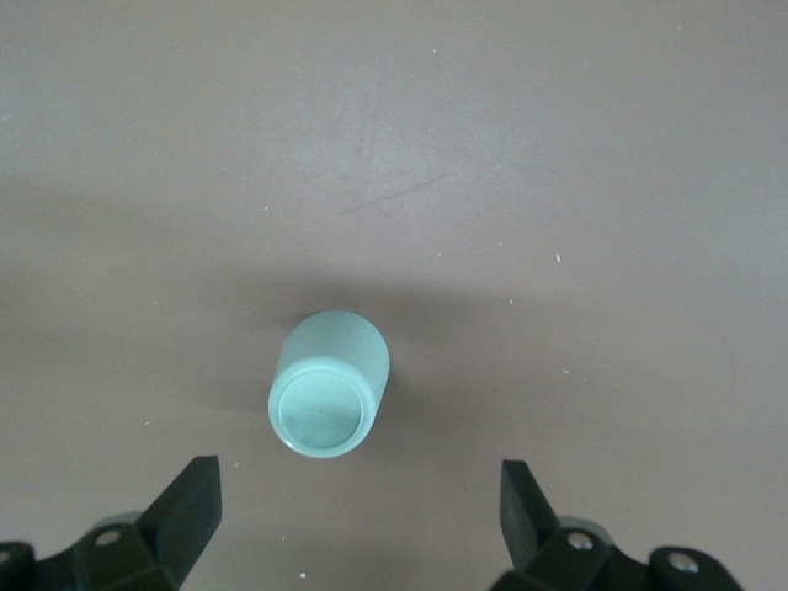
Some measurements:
how far should the hand go to the side and up or down to be in front of the light blue tapered cup at column 333, row 369 -> Left 2 cm and up 1 cm.
Still short of the light blue tapered cup at column 333, row 369 after the jaws advance 20 cm straight ahead? Yes or no? -> No.
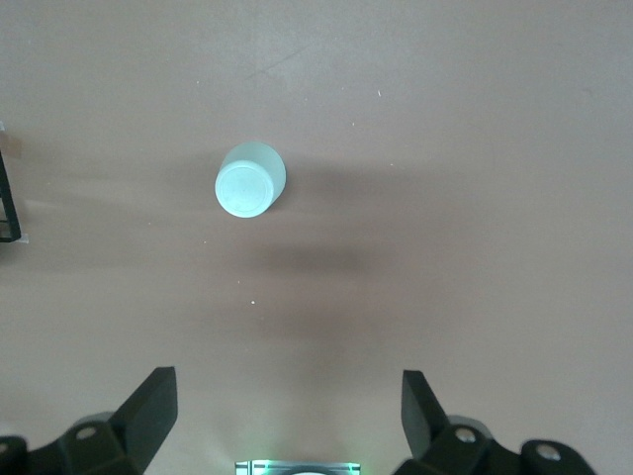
how far should the hand go to the side and up or down to be in front of the light blue tapered cup at column 251, row 177 -> Left 5 cm and up 9 cm.
Still short of the light blue tapered cup at column 251, row 177 after the jaws advance 40 cm straight ahead? Yes or no? -> No.
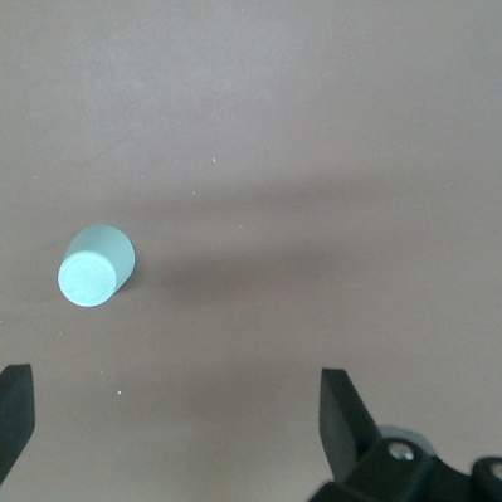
Still short of the light blue tapered cup at column 98, row 263 after the jaws advance 10 cm straight ahead? Yes or no? -> Yes.
